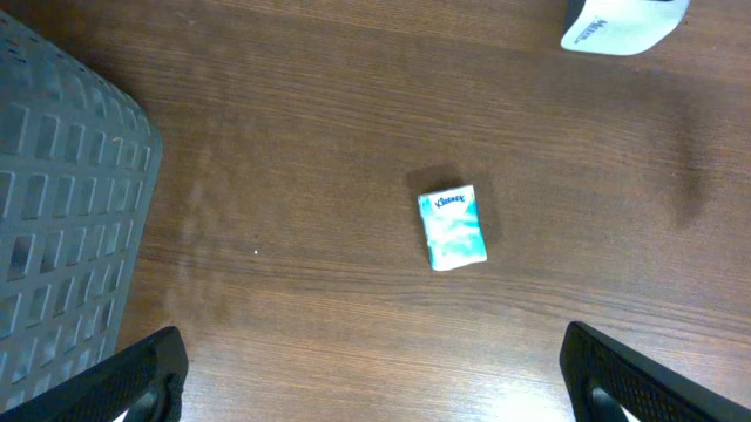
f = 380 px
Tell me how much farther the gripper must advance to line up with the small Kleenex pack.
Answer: 24.7 cm more.
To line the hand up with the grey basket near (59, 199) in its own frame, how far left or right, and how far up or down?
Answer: It's 20.2 cm left and 2.7 cm down.
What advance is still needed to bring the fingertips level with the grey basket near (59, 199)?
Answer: Looks like 14.8 cm.
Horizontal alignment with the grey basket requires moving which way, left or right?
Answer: Left!
